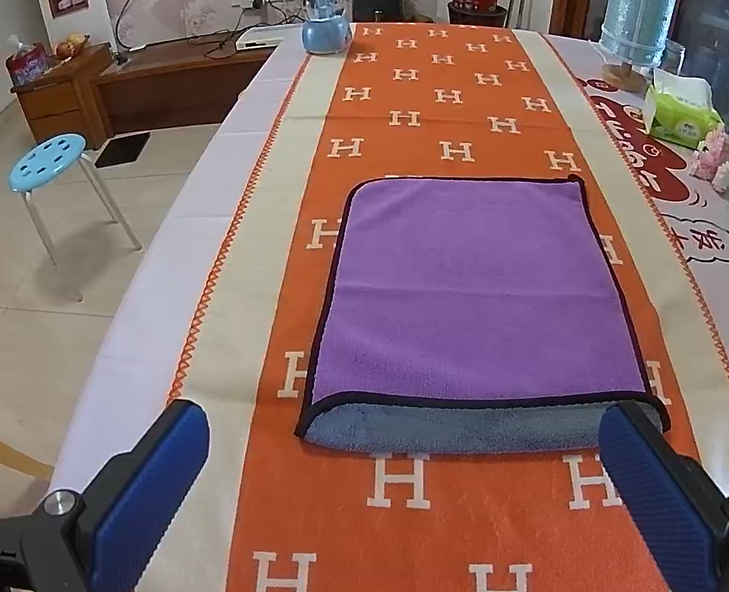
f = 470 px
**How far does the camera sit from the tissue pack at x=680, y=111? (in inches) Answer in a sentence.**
The camera sees the tissue pack at x=680, y=111 at a depth of 23.0 in.

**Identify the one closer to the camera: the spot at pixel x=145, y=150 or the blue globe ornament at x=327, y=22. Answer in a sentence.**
Of the spot at pixel x=145, y=150 and the blue globe ornament at x=327, y=22, nearest the camera position is the blue globe ornament at x=327, y=22.

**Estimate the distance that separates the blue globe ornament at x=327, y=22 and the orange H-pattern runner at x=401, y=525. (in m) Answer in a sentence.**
As the crow flies, the blue globe ornament at x=327, y=22 to the orange H-pattern runner at x=401, y=525 is 0.873 m.

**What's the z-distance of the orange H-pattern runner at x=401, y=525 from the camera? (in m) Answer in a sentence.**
Looking through the camera, the orange H-pattern runner at x=401, y=525 is about 0.302 m away.

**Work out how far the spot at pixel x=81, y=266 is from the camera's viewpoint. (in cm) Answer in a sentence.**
The range from the camera to the spot at pixel x=81, y=266 is 158.6 cm.

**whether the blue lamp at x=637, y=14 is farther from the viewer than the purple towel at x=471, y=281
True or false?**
True

